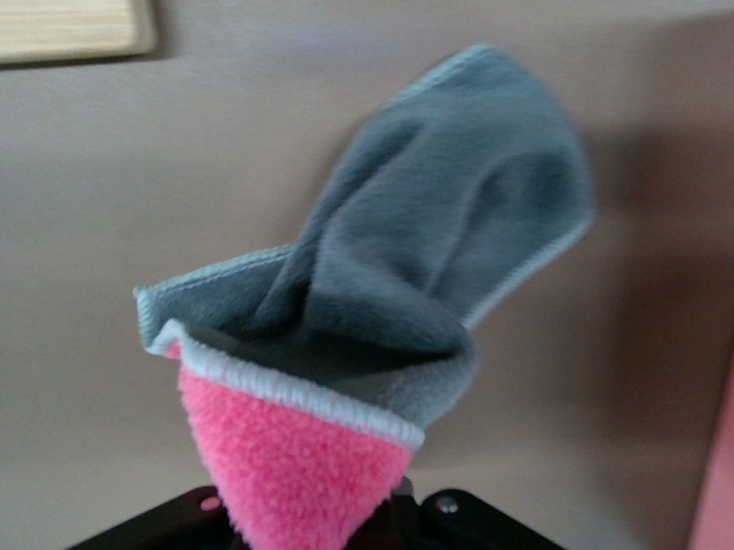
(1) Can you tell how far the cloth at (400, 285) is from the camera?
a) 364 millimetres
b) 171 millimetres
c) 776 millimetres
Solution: b
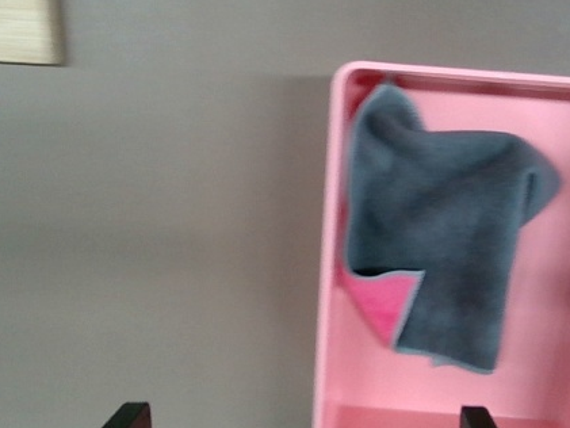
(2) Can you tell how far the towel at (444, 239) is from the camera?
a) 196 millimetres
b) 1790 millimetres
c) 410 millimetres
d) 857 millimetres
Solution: c
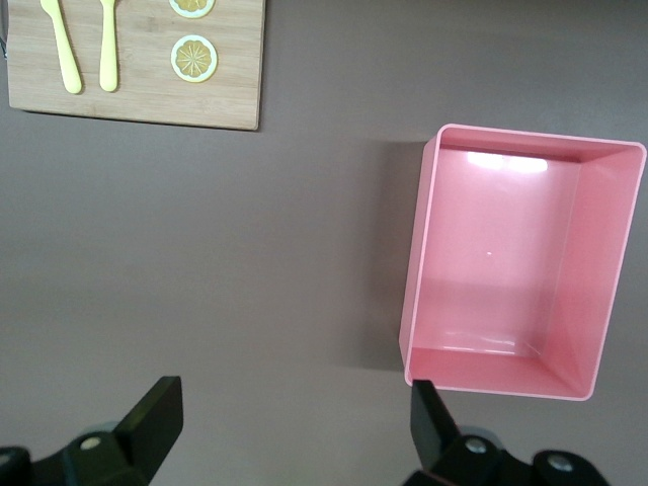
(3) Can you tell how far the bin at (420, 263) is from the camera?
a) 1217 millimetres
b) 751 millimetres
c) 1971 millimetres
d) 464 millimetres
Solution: d
